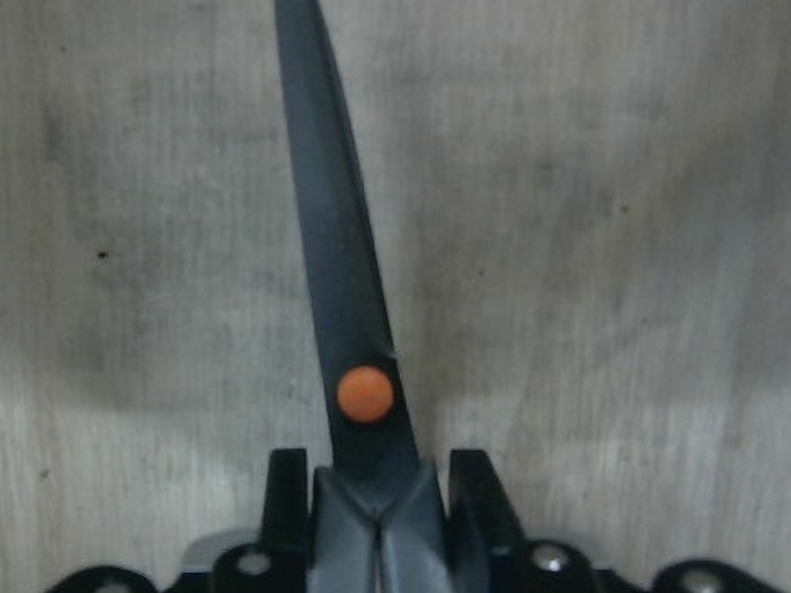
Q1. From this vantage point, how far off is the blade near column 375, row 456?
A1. 5.5 inches

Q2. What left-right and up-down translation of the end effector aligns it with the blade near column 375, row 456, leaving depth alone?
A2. left by 0.1 inches; up by 1.0 inches

